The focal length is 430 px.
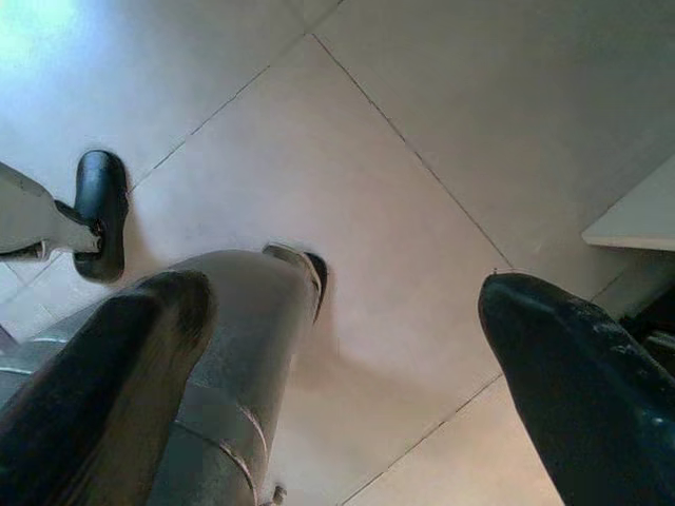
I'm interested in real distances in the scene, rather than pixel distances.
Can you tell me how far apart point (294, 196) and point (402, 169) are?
0.513 ft

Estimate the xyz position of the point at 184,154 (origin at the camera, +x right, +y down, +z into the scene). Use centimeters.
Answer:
(-21.8, -13.3, 60.5)

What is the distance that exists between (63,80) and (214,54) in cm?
21.9

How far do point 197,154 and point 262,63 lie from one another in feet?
0.51

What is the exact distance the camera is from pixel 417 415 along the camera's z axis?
2.057 feet

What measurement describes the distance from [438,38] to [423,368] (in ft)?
1.51

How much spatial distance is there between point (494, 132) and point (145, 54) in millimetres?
496

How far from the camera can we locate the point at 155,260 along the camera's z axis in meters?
0.61

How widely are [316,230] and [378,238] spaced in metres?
0.09

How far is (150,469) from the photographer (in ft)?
0.25

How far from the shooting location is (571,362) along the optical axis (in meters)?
0.07

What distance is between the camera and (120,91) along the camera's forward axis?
599 millimetres

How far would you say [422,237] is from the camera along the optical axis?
0.60m

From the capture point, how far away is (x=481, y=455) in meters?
0.61

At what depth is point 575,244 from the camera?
1.967ft

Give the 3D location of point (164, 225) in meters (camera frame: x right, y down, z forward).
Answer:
(-0.248, -0.033, 0.608)

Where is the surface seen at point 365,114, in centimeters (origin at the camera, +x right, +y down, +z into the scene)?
(3.8, -18.6, 59.3)

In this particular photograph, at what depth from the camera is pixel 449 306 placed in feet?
1.98
